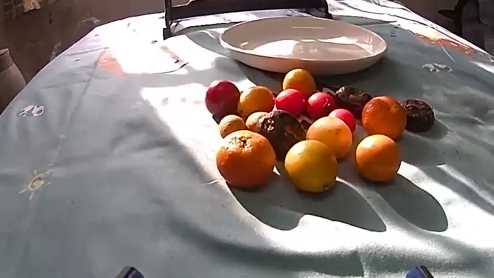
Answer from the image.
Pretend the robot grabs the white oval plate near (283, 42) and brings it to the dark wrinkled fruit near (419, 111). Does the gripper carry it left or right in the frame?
right

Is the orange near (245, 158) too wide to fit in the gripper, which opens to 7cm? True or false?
False.

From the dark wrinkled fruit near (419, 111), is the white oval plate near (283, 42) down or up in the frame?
up

